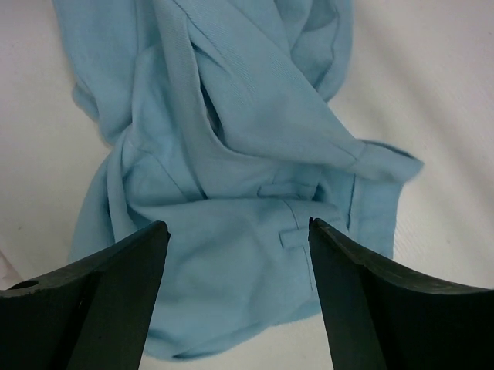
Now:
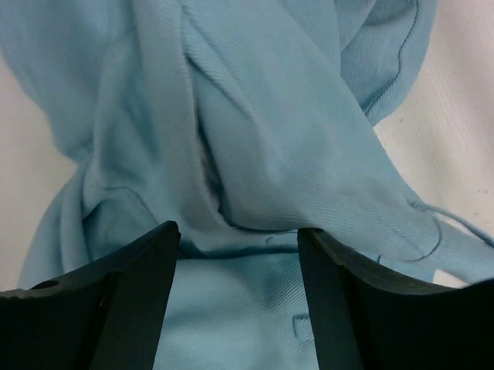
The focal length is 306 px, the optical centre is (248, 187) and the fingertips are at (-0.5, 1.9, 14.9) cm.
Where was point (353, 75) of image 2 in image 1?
[302, 63]
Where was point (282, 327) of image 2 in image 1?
[271, 241]
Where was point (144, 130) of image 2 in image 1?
[163, 107]
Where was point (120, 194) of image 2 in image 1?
[147, 160]
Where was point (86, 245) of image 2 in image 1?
[125, 196]
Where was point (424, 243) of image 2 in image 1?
[354, 150]
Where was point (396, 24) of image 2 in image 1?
[325, 28]
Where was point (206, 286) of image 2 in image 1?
[214, 220]
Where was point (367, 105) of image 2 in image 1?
[316, 85]
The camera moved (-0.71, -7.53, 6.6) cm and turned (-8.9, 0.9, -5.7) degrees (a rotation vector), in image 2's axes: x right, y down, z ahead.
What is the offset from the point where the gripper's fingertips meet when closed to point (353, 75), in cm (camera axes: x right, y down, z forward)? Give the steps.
Same point in image 1: (302, 63)
Lens distortion: small
Without the rotation = (302, 63) rotated by (8.9, -0.9, 5.7) degrees = (317, 10)
Parallax in y = 10 - 75 = -65 px
Pixels from centre = 10 - 187 = -177 px
Depth = (focal length * move down - pixels from centre * move ahead) / parallax = (306 * (-7.53) - (-177) * 6.6) / (-65) = (-2304.18 - (-1168.2)) / (-65) = -1135.98 / (-65) = 17.5 cm
Right of the camera = (x - centre x) * depth / focal length = (353 - 248) * 17.5 / 306 = 6.0 cm
Down from the camera = (y - centre y) * depth / focal length = (75 - 187) * 17.5 / 306 = -6.4 cm
Offset = (right, down, depth) - fingertips = (6.0, -6.4, 17.5) - (-0.5, 1.9, 14.9) = (6.5, -8.3, 2.6) cm
Between the fingers? no
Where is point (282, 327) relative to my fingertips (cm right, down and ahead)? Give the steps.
Same point in image 1: (271, 241)
Lens distortion: small
Without the rotation = (271, 241) rotated by (8.9, -0.9, 5.7) degrees = (263, 195)
Parallax in y = 195 - 327 = -132 px
Pixels from centre = 195 - 187 = 8 px
Depth = (focal length * move down - pixels from centre * move ahead) / parallax = (306 * (-7.53) - 8 * 6.6) / (-132) = (-2304.18 - 52.8) / (-132) = -2356.98 / (-132) = 17.9 cm
Right of the camera = (x - centre x) * depth / focal length = (282 - 248) * 17.9 / 306 = 2.0 cm
Down from the camera = (y - centre y) * depth / focal length = (327 - 187) * 17.9 / 306 = 8.2 cm
Offset = (right, down, depth) - fingertips = (2.0, 8.2, 17.9) - (-0.5, 1.9, 14.9) = (2.5, 6.3, 3.0) cm
Between the fingers? no
